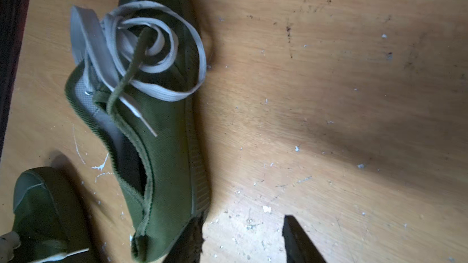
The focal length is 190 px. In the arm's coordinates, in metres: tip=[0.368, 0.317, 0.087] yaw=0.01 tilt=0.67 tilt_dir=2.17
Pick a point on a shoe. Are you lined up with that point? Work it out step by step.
Shoe: at (168, 141)
Going straight down, the gripper lands at: (272, 189)
Offset right in the picture ~ -0.069 m
Offset up in the picture ~ 0.037 m
Picture right, in the arm's axes = (cos(yaw), sin(yaw)) = (cos(0.01), sin(0.01)) = (1.000, 0.010)
Picture up, in the arm's axes = (-sin(yaw), cos(yaw)) = (-0.010, 1.000)
Move = offset right * picture right + offset up * picture up = -0.069 * (1.000, 0.010) + 0.037 * (-0.010, 1.000) = (-0.069, 0.036) m
Target = tip + move = (0.368, 0.317) + (-0.069, 0.036) = (0.299, 0.353) m
Length of the move = sqrt((-0.069)**2 + 0.036**2) = 0.078 m
Lined up (within 0.02 m)? 0.078 >= 0.02, so no
